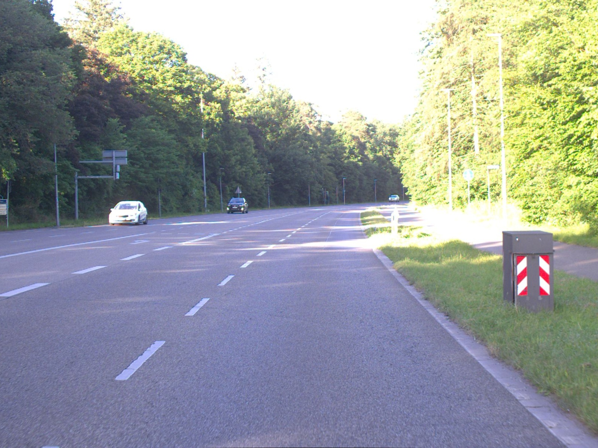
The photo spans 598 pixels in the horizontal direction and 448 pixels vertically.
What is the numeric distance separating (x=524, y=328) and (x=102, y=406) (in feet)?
20.4

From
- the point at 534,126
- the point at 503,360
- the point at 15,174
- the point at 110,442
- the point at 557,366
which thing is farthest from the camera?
the point at 15,174

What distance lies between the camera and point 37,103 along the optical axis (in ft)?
236

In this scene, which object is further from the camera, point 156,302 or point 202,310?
point 156,302

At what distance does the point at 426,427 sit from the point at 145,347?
17.2ft

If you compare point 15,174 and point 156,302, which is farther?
point 15,174

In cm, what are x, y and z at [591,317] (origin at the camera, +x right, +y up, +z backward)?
(360, -114, -1574)

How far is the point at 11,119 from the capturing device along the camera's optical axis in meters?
71.2

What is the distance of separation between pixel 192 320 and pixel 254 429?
7744 mm

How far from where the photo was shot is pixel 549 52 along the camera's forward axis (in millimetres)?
55083

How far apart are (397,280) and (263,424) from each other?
16.3m

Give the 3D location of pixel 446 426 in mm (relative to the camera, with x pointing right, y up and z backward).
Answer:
(1012, -1386, -8801)

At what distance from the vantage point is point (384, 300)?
65.3ft

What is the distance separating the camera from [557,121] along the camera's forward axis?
43.0 m

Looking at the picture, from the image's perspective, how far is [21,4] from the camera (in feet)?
236

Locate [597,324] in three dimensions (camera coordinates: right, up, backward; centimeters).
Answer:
(335, -112, -1437)

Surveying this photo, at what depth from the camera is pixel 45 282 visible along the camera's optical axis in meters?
23.5

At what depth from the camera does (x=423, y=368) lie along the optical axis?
1187 cm

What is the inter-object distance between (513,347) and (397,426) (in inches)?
169

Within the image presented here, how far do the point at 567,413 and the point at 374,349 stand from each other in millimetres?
4135

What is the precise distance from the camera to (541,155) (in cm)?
5236

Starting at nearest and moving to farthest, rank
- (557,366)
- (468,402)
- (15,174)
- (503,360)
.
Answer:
(468,402), (557,366), (503,360), (15,174)

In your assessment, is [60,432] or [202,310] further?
[202,310]
